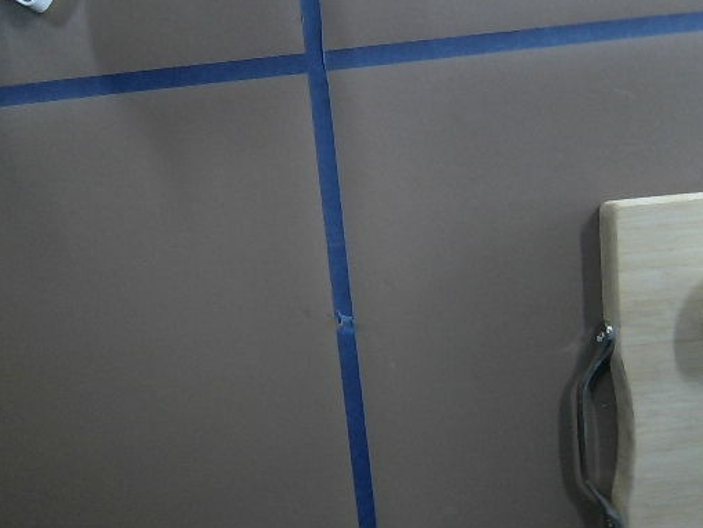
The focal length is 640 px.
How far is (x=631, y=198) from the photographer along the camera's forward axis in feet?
1.110

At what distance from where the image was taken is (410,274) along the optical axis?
336 mm

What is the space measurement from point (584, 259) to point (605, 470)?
0.378 feet

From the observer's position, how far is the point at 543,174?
33.4 cm

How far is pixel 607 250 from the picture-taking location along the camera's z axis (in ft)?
1.088

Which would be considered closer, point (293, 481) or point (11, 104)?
point (11, 104)

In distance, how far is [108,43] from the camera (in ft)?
1.024

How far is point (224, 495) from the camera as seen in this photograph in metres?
0.343

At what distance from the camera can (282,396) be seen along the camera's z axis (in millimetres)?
339

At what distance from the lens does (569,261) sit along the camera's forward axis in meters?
0.340

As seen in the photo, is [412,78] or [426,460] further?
[426,460]

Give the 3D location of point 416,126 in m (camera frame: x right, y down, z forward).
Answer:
(0.033, -0.070, 0.327)

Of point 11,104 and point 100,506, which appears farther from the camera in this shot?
point 100,506

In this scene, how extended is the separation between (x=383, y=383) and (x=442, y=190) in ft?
0.348

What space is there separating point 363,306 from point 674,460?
0.590 ft

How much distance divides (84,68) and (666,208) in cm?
29.7

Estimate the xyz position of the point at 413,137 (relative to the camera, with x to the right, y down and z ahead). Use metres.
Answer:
(0.031, -0.064, 0.328)

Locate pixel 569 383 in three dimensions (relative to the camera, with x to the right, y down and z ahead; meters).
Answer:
(0.116, 0.064, 0.348)

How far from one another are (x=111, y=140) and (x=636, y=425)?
304 mm

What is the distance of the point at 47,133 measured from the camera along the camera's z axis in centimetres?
31.5

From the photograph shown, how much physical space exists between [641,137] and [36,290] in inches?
12.60
